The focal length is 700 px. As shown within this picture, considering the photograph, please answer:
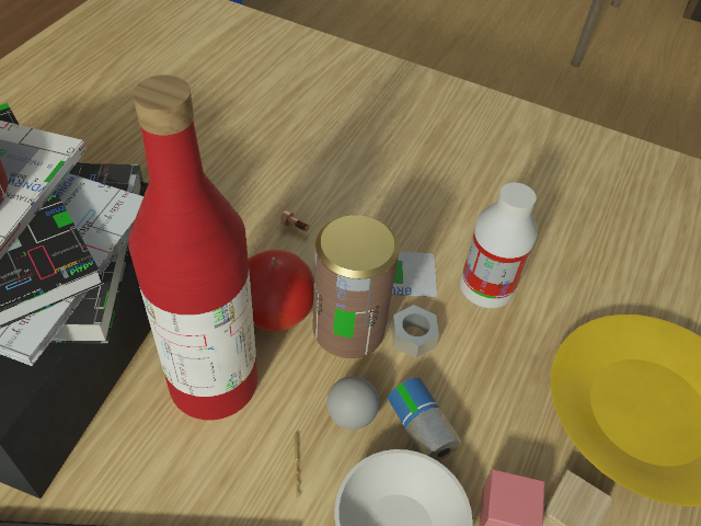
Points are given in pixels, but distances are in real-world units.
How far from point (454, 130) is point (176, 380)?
1.513ft

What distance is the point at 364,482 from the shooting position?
1.757 ft

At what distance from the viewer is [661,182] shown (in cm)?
79.6

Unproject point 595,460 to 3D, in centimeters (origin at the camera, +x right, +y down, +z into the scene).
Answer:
(19.2, 15.5, 55.6)

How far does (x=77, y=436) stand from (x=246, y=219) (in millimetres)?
272

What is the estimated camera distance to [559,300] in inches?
26.78

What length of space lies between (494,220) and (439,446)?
0.195 meters

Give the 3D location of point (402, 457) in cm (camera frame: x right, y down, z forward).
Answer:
(4.0, 14.9, 53.8)

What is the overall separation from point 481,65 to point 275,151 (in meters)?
1.321

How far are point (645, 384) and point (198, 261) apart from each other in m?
0.414

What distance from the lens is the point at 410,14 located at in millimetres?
2105

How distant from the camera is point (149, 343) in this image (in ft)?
2.040

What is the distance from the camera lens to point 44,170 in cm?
52.9

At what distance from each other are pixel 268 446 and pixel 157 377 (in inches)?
4.60

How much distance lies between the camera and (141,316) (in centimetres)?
60.3

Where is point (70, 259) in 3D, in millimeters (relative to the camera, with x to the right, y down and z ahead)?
(-197, -3, 489)

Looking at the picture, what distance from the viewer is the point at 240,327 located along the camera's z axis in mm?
504

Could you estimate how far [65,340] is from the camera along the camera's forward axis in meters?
0.504
